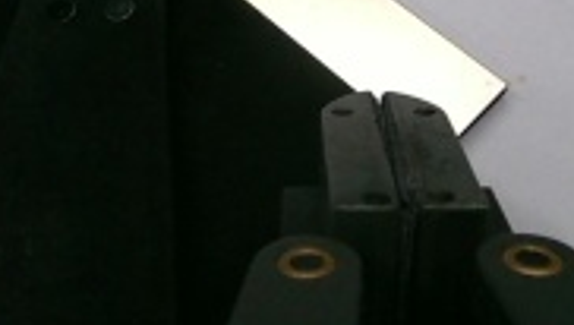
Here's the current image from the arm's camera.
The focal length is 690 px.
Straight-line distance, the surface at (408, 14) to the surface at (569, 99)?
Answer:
approximately 1.9 in
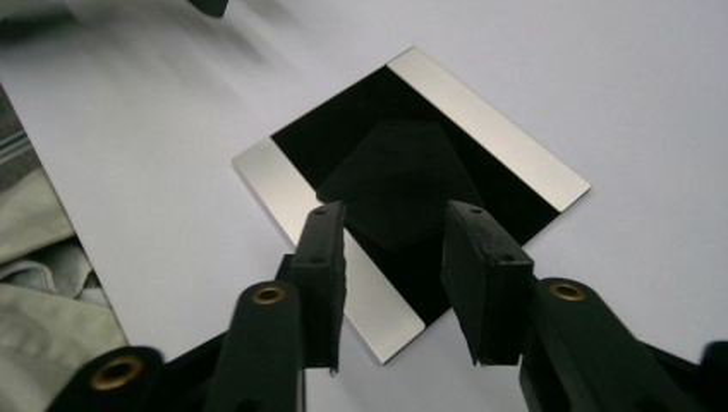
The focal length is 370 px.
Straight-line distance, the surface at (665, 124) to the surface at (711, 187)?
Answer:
approximately 1.9 in
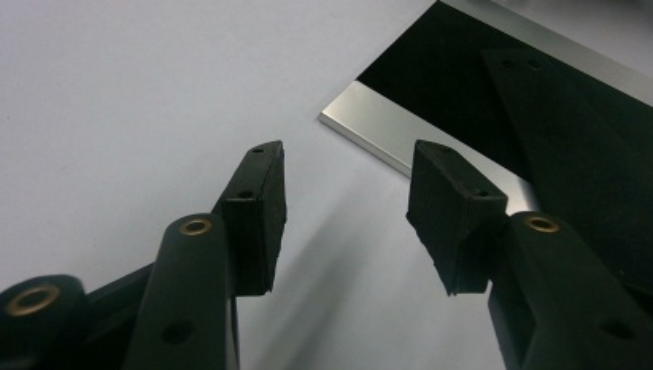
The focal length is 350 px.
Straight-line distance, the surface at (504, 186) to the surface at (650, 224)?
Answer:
approximately 2.4 in
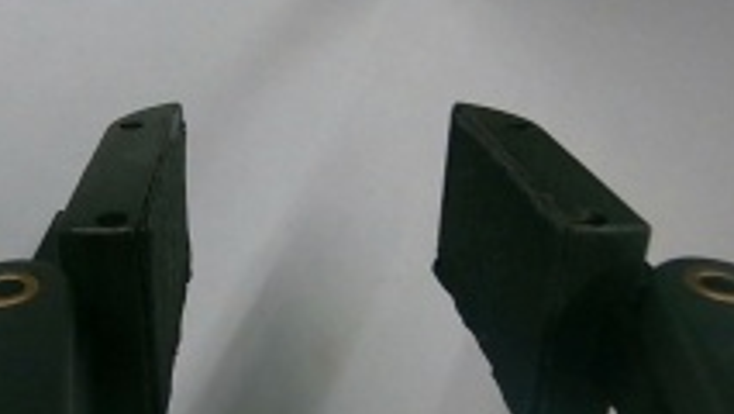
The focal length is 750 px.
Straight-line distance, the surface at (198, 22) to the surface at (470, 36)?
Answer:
approximately 2.6 in
